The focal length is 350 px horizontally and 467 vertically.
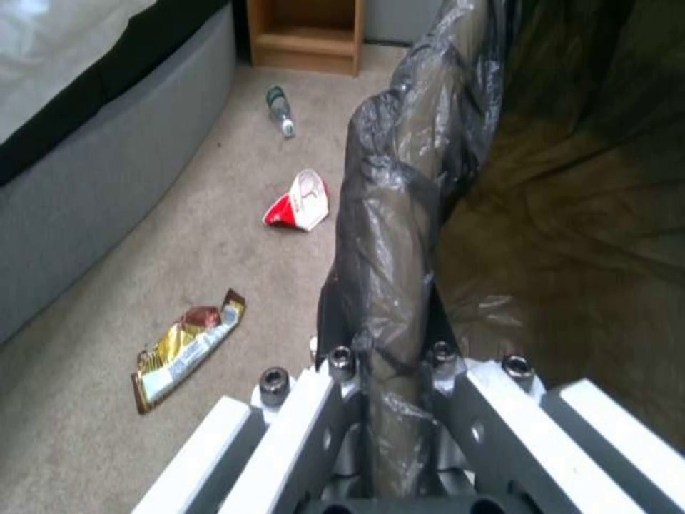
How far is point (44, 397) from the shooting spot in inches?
19.28

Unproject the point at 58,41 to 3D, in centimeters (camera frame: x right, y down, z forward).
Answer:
(-38.6, -22.3, 47.2)

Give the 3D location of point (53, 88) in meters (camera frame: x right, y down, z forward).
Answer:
(-0.402, -0.179, 0.483)

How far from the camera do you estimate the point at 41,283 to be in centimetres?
55.1

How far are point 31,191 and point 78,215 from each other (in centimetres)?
8.1

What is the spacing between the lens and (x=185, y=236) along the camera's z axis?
0.707m

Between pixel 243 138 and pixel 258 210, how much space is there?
247 millimetres

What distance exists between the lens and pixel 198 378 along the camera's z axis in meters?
0.527

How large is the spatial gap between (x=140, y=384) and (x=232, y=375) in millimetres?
124

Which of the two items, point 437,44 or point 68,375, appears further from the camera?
point 68,375

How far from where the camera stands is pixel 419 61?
0.430 feet

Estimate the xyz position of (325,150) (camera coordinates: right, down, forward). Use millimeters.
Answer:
(-41, -215, 925)

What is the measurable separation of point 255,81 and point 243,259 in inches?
25.35

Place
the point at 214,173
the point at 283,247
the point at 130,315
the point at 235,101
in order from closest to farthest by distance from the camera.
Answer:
the point at 130,315, the point at 283,247, the point at 214,173, the point at 235,101

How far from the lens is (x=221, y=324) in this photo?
0.563m

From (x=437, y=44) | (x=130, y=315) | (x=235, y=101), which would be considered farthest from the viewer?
(x=235, y=101)

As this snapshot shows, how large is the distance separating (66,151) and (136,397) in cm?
31.1

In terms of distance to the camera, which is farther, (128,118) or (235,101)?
(235,101)

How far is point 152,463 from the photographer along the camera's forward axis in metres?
0.456

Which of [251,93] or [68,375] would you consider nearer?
[68,375]

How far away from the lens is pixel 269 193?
803mm

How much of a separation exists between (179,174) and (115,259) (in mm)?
223

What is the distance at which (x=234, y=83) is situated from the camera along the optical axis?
112.2 cm
